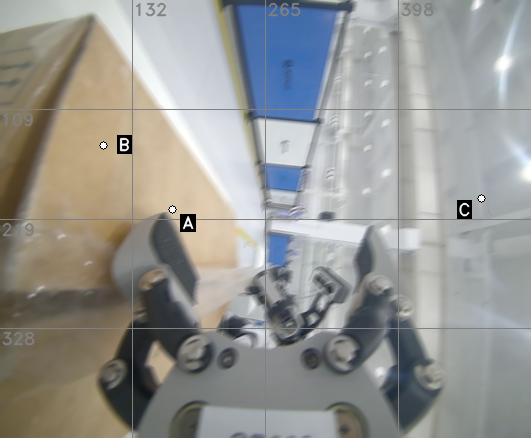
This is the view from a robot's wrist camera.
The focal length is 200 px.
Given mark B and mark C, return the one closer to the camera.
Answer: Mark B.
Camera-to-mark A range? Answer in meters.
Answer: Approximately 0.16 m.
